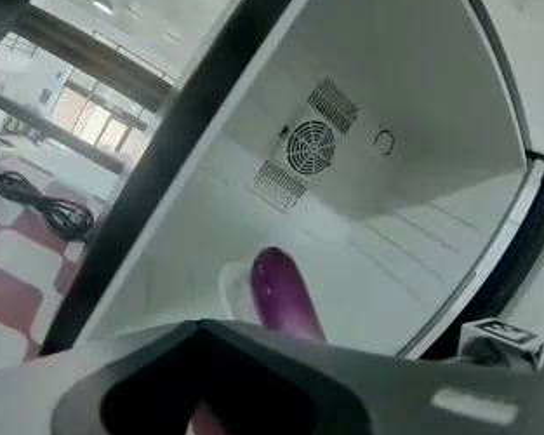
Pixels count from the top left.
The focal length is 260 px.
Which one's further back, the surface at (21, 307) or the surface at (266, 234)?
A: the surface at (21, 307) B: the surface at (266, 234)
B
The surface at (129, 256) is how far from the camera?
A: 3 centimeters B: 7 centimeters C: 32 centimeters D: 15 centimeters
D
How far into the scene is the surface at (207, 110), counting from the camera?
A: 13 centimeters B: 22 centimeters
A
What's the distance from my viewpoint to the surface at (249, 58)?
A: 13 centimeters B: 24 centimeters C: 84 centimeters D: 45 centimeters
A
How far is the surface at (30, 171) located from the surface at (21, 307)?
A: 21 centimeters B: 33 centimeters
B
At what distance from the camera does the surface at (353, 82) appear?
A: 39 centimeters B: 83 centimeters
A
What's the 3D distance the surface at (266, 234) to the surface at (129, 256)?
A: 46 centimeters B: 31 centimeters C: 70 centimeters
B
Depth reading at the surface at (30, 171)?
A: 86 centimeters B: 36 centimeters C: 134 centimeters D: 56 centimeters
B
